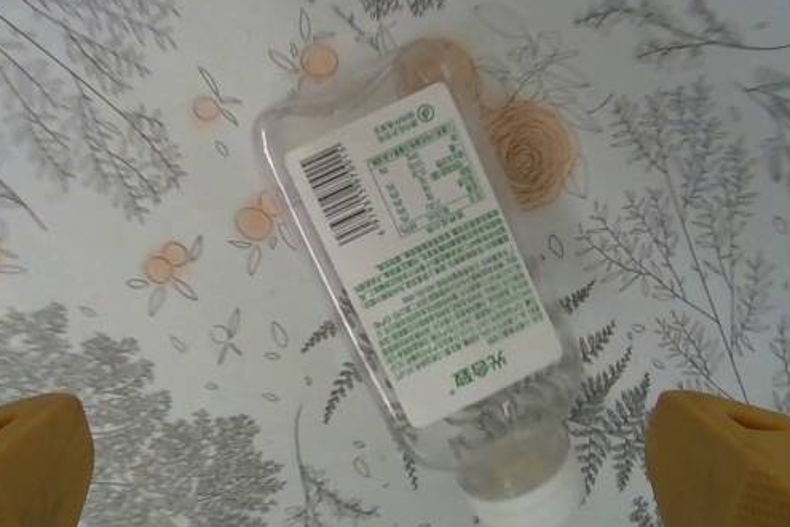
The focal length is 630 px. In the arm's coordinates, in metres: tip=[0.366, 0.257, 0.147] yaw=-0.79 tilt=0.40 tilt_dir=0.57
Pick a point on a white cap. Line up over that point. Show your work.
White cap: at (525, 516)
Where the gripper would land: (340, 291)
Offset right in the image ≈ 0.057 m
Offset up in the image ≈ -0.073 m
Image right, in the arm's axes = (cos(yaw), sin(yaw)) = (cos(-0.79), sin(-0.79)) = (0.704, -0.710)
Image up, in the arm's axes = (-sin(yaw), cos(yaw)) = (0.710, 0.704)
Move = offset right × image right + offset up × image up = 0.057 × (0.704, -0.710) + (-0.073) × (0.710, 0.704) = (-0.012, -0.092) m
Goal = tip + move = (0.366, 0.257) + (-0.012, -0.092) = (0.354, 0.165) m
Length of the move = √((-0.012)² + (-0.092)²) = 0.093 m
Lined up before moving (within 0.02 m)? 0.093 ≥ 0.02, so no
